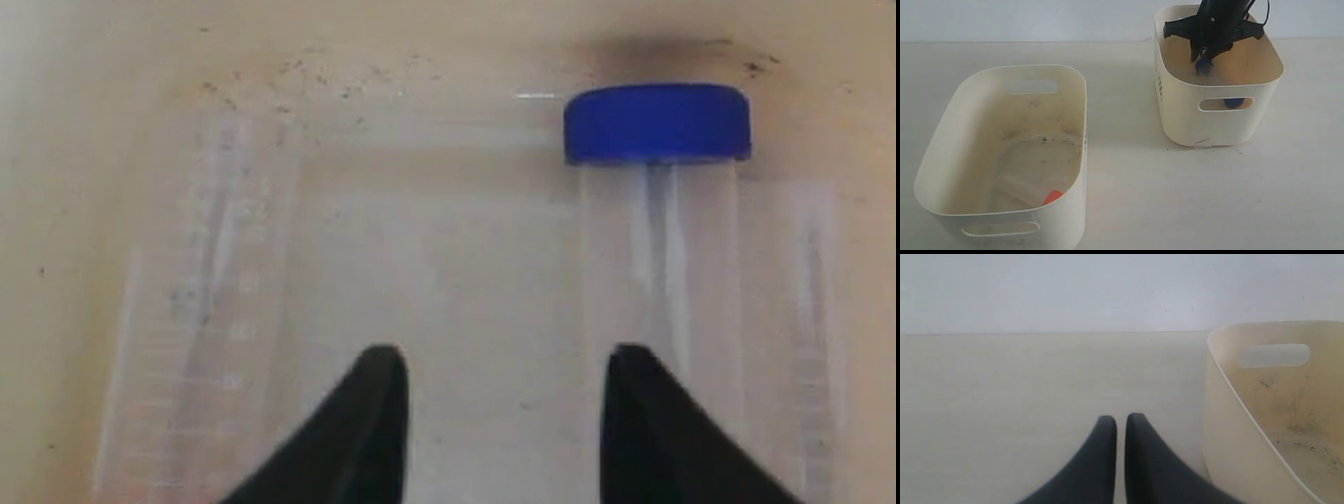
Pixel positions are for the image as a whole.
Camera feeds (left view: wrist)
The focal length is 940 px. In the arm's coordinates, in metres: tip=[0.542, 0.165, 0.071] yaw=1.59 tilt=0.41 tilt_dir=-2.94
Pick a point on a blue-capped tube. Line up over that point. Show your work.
Blue-capped tube: at (655, 251)
Where the gripper would land: (533, 341)
Error right in the image ≈ 0.025 m
Error up in the image ≈ 0.019 m
Image right, in the arm's axes = (cos(yaw), sin(yaw)) = (cos(1.59), sin(1.59)) = (-0.019, 1.000)
Image up, in the arm's axes = (-sin(yaw), cos(yaw)) = (-1.000, -0.019)
Move = error right * image right + error up * image up = 0.025 * (-0.019, 1.000) + 0.019 * (-1.000, -0.019) = (-0.019, 0.025) m
New position = tip + move = (0.542, 0.165) + (-0.019, 0.025) = (0.523, 0.190) m
Distance to move = sqrt((-0.019)^2 + 0.025^2) = 0.031 m
Lined up before moving (within 0.02 m)? 0.031 >= 0.02, so no
